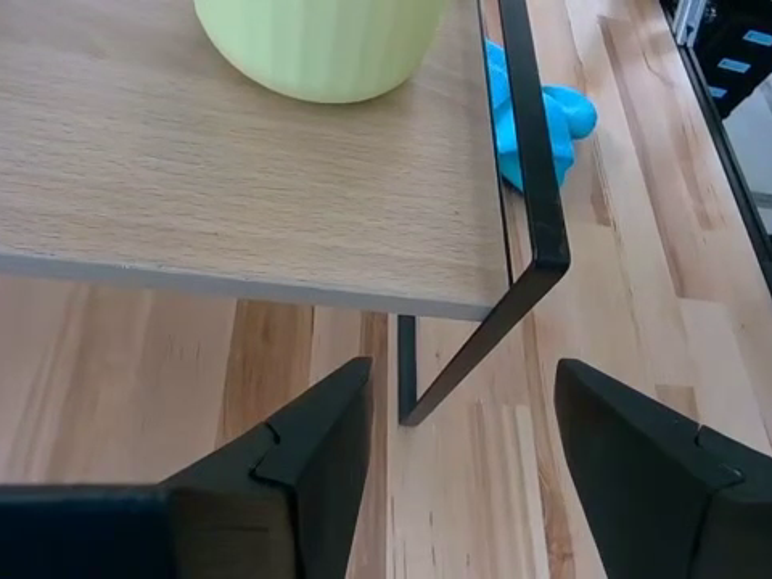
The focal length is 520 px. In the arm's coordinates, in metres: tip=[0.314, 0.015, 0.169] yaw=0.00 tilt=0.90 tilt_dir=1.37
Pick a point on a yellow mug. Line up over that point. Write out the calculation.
Yellow mug: pixel (332, 50)
Spot straight below the gripper: (357, 510)
Offset right in the image ≈ -0.039 m
Offset up in the image ≈ 0.105 m
Image right, in the arm's axes = (cos(yaw), sin(yaw)) = (cos(0.00), sin(0.00)) = (1.000, 0.000)
Image up, in the arm's axes = (-sin(yaw), cos(yaw)) = (0.000, 1.000)
Move = offset right × image right + offset up × image up = -0.039 × (1.000, 0.000) + 0.105 × (0.000, 1.000) = (-0.039, 0.105) m
Target = tip + move = (0.314, 0.015) + (-0.039, 0.105) = (0.275, 0.120) m
Length of the move = √((-0.039)² + 0.105²) = 0.112 m
Lined up already (within 0.02 m)? 0.112 ≥ 0.02, so no
